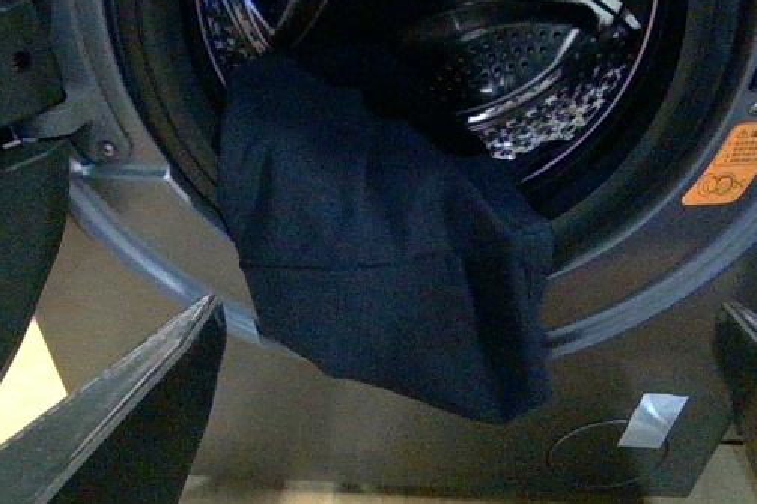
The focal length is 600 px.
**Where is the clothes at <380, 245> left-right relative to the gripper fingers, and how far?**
To line the gripper up with the clothes at <380, 245>, it needs to move 1.2in left.

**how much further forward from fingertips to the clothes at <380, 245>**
Depth-wise, along the approach, the clothes at <380, 245> lies in front of the fingers by 10.9in.

